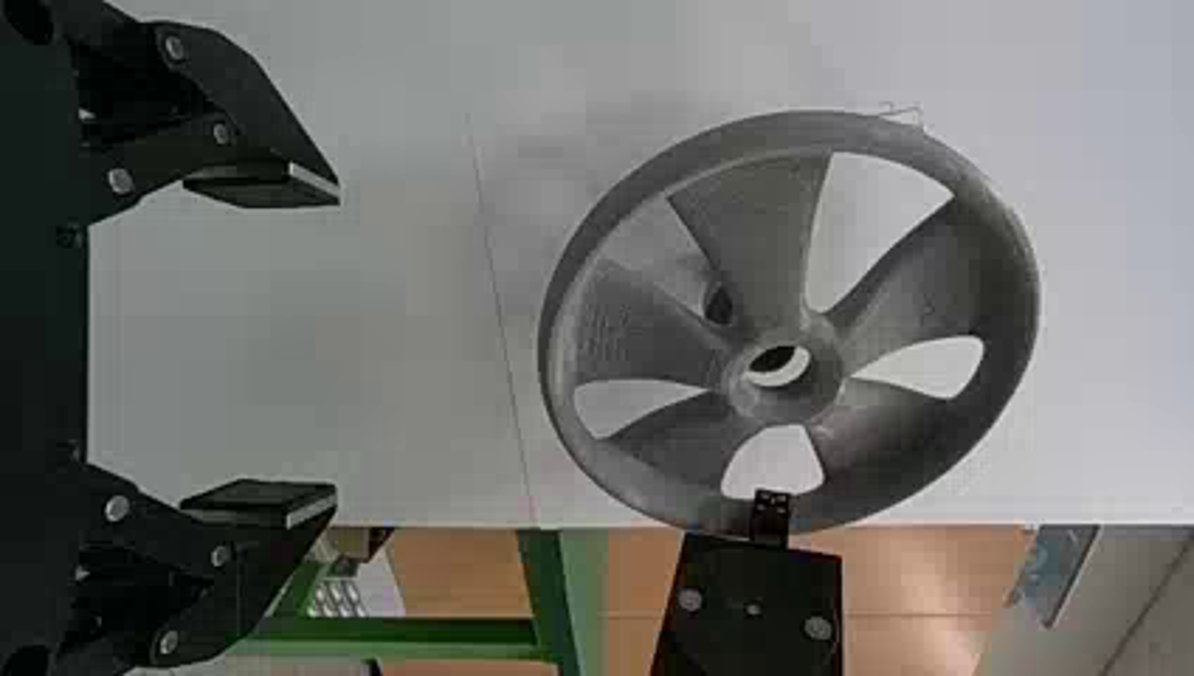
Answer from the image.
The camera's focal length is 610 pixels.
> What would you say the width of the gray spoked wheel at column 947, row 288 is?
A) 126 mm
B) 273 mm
B)
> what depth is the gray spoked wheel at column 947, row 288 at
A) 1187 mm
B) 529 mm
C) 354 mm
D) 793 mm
C)
